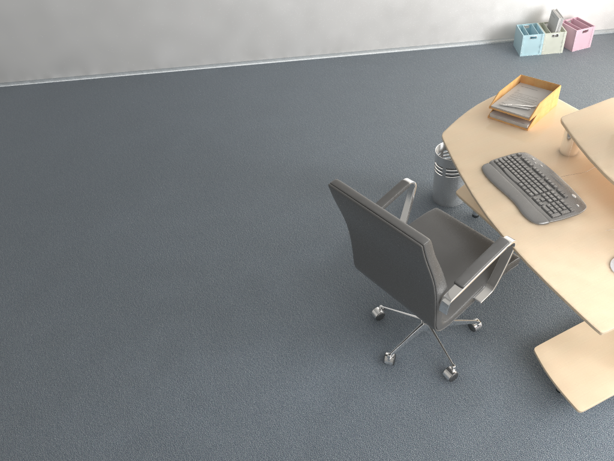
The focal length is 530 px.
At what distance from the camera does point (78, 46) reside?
17.4 ft

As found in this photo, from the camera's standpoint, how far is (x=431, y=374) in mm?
2560

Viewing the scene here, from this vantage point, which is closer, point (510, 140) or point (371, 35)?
point (510, 140)

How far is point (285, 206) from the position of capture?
11.9 feet

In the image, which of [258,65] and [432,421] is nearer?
[432,421]

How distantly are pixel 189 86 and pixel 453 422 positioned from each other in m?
3.96

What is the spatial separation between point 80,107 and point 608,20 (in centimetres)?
499

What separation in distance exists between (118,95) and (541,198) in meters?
4.20

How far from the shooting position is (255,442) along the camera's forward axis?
2407mm

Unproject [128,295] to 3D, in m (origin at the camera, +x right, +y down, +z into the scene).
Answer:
(-1.07, 0.38, 3.17)

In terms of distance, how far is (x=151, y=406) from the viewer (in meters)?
2.60

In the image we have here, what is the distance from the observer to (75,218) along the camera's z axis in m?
3.78

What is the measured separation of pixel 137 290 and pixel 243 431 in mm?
1180

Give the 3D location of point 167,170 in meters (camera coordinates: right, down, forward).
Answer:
(-1.08, -0.47, 4.11)

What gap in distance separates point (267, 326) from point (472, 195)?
1273mm

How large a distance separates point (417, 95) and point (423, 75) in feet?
1.17

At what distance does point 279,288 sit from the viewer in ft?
10.1

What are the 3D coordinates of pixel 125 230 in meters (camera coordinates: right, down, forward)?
(-1.24, 0.00, 3.63)

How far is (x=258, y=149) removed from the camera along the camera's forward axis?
4173mm

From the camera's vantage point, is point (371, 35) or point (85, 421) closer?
point (85, 421)

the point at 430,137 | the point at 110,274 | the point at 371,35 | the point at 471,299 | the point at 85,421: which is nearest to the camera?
the point at 471,299

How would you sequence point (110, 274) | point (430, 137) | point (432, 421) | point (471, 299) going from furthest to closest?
1. point (430, 137)
2. point (110, 274)
3. point (432, 421)
4. point (471, 299)

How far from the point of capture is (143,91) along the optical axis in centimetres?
515
